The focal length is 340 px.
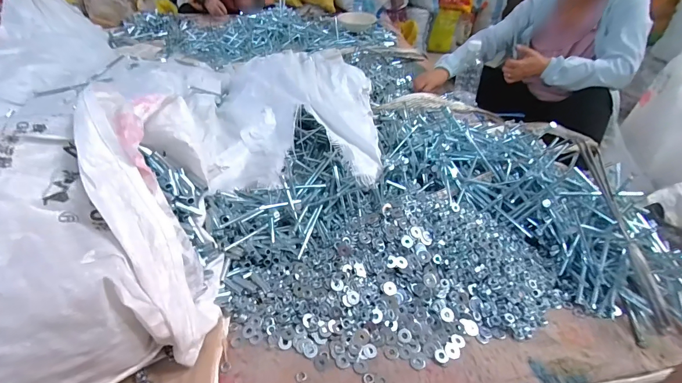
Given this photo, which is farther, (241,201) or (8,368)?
(241,201)

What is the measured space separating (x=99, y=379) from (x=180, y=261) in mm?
135

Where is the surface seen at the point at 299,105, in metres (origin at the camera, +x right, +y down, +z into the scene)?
(-0.089, -0.185, 0.732)

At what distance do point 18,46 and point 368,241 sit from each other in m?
0.93

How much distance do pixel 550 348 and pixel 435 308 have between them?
15.9 cm

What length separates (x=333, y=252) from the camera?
1.789ft

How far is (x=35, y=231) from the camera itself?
1.108ft

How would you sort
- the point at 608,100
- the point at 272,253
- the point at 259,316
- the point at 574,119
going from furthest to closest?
the point at 574,119 → the point at 608,100 → the point at 272,253 → the point at 259,316

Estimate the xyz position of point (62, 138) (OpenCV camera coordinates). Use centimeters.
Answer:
(-34.7, -6.6, 42.6)

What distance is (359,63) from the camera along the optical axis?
4.258 feet

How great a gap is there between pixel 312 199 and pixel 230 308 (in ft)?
0.73

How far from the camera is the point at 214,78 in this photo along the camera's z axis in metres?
0.88

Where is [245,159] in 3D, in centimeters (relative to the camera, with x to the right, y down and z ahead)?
(-19.5, -6.6, 69.5)

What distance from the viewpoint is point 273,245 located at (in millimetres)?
567

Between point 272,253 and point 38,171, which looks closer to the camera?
point 38,171

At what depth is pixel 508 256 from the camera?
1.735ft

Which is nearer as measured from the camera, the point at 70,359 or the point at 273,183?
the point at 70,359

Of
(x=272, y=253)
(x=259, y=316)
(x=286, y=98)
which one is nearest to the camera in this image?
(x=259, y=316)

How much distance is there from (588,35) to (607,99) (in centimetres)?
21.3

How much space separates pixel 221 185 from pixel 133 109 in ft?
0.67

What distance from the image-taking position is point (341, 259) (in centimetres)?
53.4

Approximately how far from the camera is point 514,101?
4.451ft

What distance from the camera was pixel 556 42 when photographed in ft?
3.57
